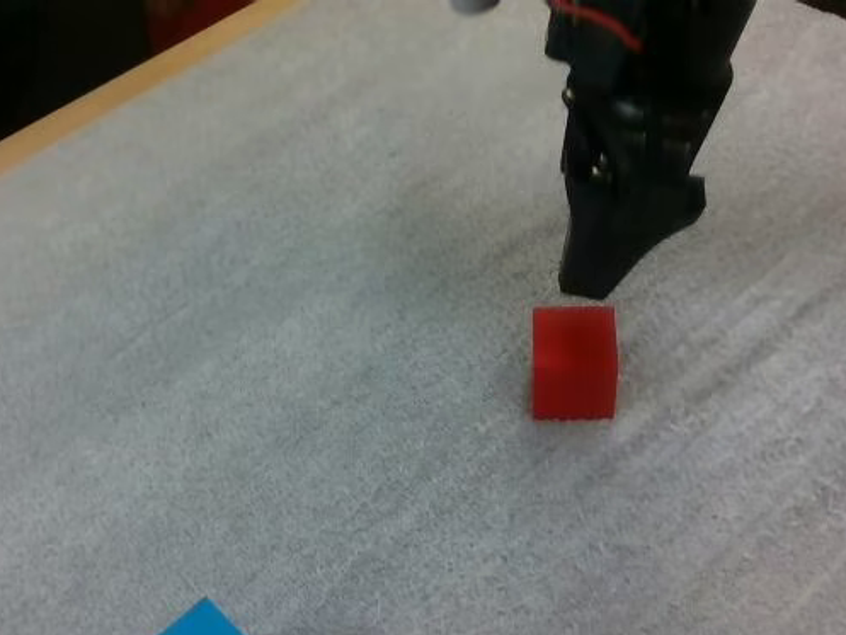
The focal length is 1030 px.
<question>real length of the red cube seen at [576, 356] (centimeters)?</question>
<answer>It's 5 cm long.</answer>
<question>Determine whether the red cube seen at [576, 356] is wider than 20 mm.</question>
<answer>yes</answer>
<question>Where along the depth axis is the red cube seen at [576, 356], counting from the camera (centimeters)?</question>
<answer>I'd estimate 44 cm.</answer>
